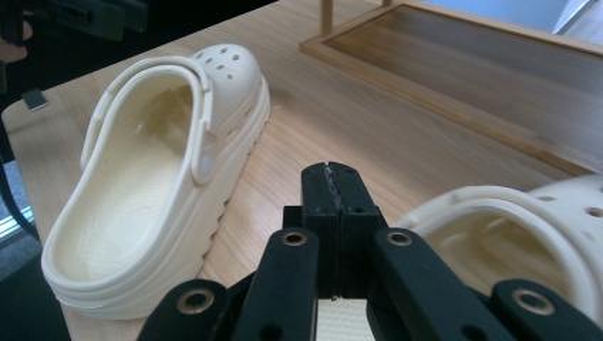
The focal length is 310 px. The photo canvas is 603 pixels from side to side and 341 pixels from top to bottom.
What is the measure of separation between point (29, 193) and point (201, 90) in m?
0.204

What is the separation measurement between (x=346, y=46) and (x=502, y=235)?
310 millimetres

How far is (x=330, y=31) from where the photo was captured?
43.3 cm

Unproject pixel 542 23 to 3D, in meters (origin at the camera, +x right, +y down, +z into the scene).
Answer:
(1.118, -0.680, 1.421)

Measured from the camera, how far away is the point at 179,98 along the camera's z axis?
28.0cm

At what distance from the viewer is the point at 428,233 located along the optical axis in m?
0.138

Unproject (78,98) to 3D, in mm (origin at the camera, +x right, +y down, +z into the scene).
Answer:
(-280, -90, 387)

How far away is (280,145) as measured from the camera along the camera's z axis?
299 mm

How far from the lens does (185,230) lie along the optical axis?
7.84 inches

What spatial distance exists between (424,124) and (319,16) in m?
0.297

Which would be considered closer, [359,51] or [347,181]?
[347,181]

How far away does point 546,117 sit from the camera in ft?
0.961

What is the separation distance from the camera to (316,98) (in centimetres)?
34.6

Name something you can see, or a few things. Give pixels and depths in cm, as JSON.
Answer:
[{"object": "table", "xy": [397, 142], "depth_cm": 28.9}]

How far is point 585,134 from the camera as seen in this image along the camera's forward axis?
27.4cm

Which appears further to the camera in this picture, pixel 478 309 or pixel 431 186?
pixel 431 186

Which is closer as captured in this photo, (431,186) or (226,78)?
(431,186)

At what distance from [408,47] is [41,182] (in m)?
0.437
